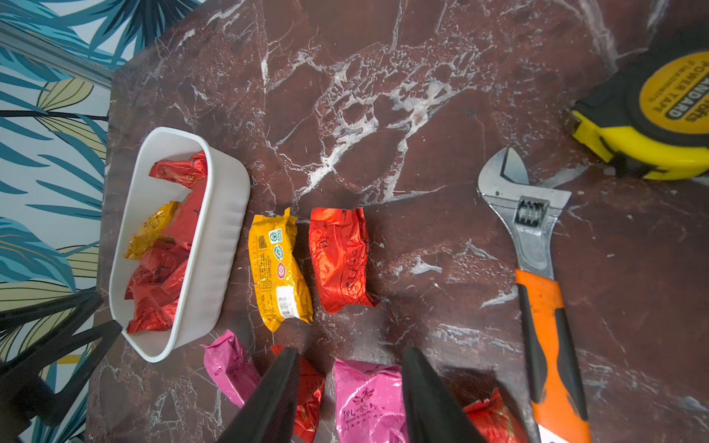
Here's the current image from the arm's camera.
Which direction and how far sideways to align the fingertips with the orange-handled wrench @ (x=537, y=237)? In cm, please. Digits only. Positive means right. +13.0
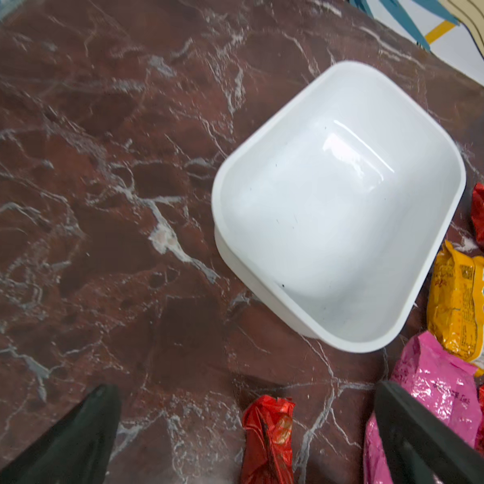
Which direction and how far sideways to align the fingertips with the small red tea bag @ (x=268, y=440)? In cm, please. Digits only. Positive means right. +1.5
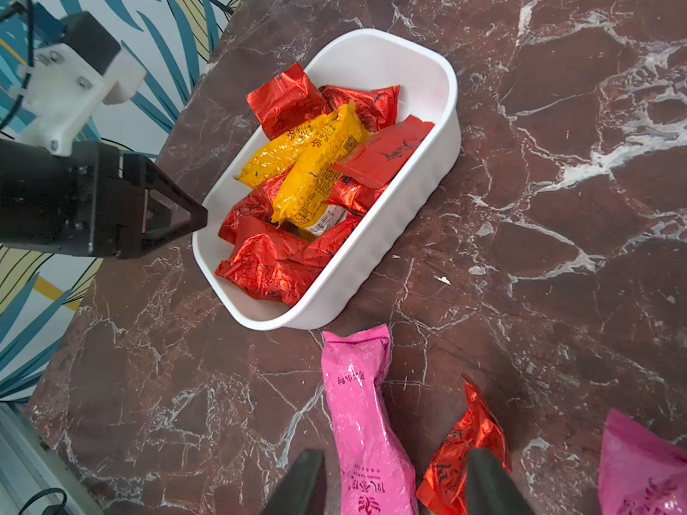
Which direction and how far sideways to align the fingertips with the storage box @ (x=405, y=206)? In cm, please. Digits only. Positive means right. +0.9
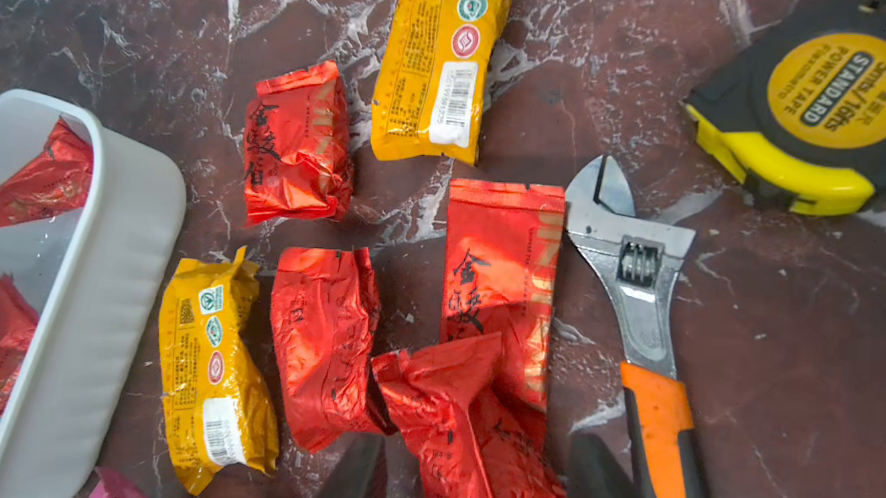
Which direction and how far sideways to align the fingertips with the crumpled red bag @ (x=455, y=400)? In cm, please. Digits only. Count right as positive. -0.7
